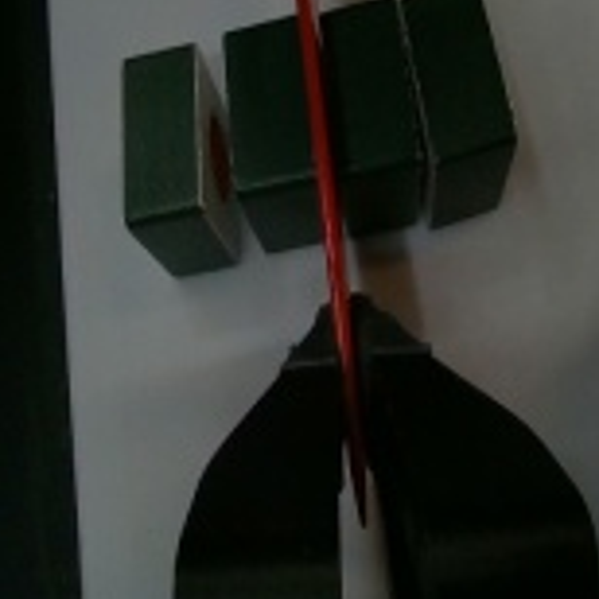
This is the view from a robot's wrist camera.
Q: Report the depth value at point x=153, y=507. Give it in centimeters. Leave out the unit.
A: 16.7
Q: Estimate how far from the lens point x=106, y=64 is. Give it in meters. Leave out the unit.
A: 0.184
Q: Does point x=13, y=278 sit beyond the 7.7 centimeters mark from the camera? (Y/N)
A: Y
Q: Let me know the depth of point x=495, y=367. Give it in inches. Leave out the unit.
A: 6.2
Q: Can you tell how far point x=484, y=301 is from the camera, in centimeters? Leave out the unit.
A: 16.0
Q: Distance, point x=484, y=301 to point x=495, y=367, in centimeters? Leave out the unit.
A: 1.3
